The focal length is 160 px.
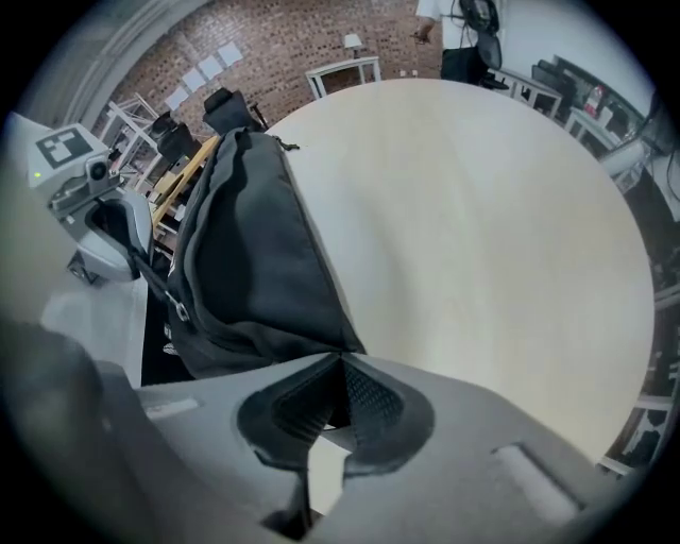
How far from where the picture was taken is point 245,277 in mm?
114

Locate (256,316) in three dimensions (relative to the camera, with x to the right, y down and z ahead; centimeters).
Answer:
(-6.2, 3.1, 10.7)

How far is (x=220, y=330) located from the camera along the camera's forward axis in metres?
0.103

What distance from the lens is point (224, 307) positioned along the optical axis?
0.356 ft

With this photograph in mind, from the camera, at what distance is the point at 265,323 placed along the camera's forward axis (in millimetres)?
105

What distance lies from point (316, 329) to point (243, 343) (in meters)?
0.060

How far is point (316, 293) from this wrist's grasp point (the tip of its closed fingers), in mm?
40

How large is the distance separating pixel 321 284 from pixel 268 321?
0.047 m

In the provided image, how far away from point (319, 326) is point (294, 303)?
0.075 ft

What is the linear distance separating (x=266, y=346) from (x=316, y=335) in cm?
3.7

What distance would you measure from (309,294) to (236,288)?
61 mm

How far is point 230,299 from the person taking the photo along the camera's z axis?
110 millimetres

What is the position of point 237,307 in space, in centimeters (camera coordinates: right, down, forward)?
(-7.9, 2.6, 10.9)

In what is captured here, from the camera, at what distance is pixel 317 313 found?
4.04 inches

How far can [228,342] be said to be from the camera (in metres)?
0.105

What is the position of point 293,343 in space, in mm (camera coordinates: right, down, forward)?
(-32, 47, 99)

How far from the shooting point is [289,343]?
99 mm

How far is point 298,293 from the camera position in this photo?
107mm
